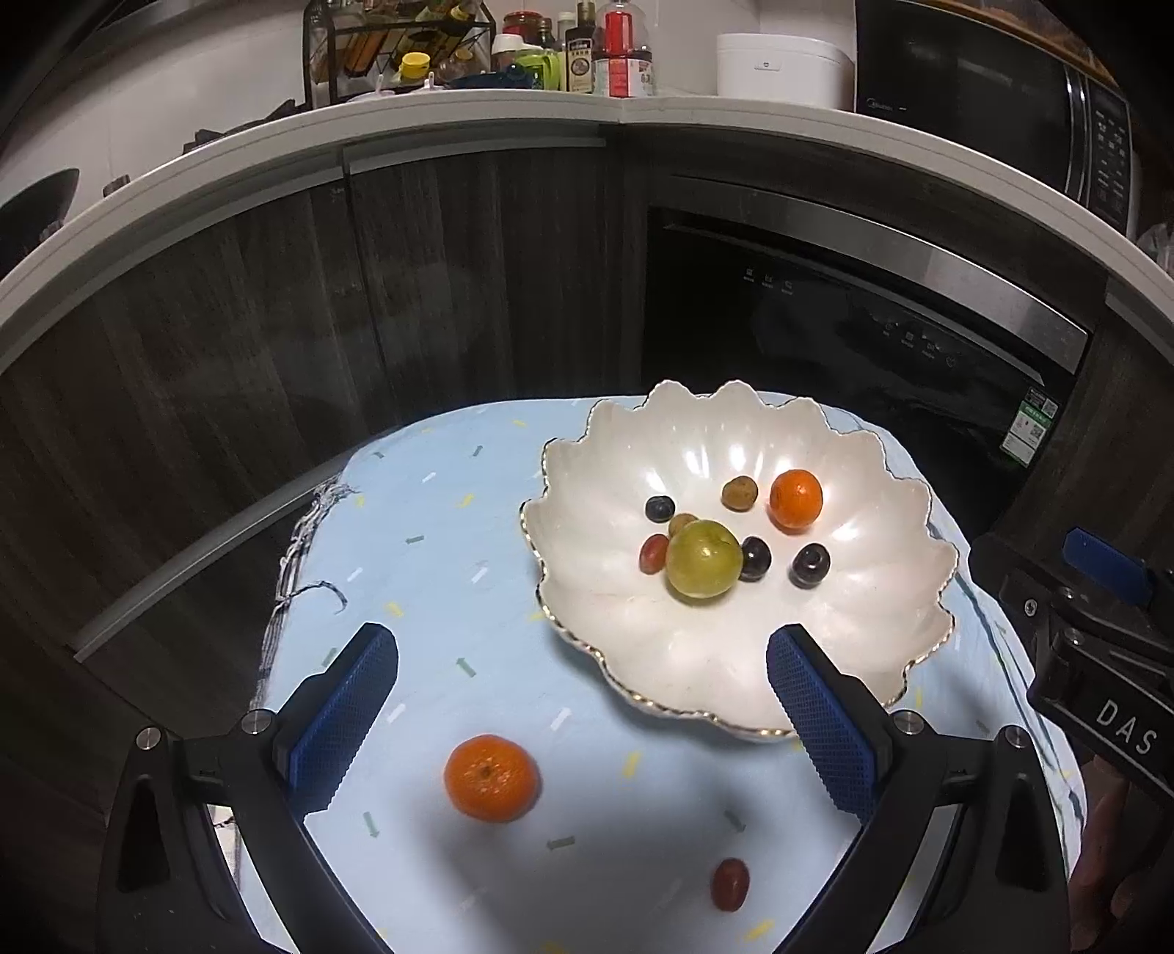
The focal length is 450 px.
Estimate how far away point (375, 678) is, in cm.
9.0
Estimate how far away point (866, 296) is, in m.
0.387
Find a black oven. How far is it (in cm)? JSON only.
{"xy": [768, 289], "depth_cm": 48.0}
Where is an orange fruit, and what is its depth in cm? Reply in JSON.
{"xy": [491, 776], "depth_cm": 18.0}
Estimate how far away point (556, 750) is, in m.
0.220
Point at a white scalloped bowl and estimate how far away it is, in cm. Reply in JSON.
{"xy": [674, 657], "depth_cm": 25.0}
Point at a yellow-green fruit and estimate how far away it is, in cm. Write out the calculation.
Position in the image: (703, 564)
Endpoints: (699, 598), (709, 520)
Apparent size = √((709 - 699)² + (598 - 520)²) = 79 px
Physical size ≈ 4.7 cm
Distance = focal length × physical size / apparent size = 450 × 4.7 / 79 = 26.8 cm
